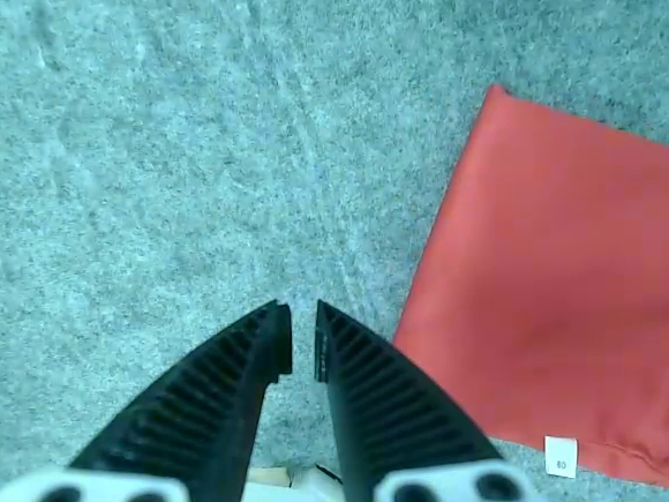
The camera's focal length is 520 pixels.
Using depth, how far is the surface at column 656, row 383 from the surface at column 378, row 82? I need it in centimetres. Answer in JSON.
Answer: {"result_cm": 16.7}
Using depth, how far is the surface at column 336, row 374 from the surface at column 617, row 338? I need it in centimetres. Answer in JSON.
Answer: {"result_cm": 15.7}
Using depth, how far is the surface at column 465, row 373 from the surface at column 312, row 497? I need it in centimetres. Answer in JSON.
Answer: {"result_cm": 9.4}
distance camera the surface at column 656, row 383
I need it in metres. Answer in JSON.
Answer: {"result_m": 0.220}
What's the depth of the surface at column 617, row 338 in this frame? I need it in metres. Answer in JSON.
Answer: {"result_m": 0.216}
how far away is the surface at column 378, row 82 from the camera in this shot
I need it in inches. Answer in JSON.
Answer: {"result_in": 7.8}
